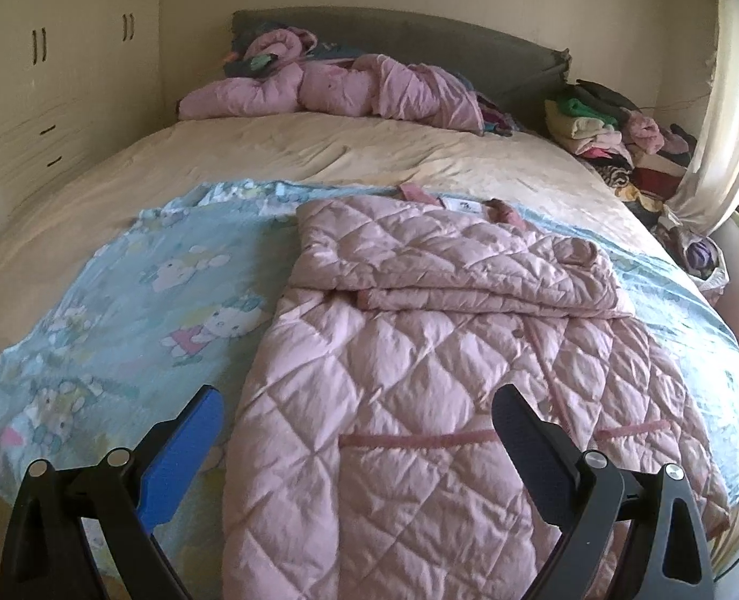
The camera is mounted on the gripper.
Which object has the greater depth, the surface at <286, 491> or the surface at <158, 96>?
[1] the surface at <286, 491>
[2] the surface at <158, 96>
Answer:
[2]
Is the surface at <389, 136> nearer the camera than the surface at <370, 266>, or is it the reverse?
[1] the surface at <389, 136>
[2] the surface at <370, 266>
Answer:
[2]
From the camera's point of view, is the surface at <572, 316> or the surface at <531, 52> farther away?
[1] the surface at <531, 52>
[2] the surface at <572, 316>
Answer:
[1]
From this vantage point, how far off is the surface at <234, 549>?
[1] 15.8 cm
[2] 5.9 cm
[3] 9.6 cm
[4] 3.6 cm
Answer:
[1]
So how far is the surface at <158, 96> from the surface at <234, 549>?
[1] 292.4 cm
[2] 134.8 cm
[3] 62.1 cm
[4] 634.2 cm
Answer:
[1]
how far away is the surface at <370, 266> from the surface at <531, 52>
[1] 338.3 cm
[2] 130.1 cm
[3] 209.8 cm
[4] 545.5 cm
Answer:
[3]
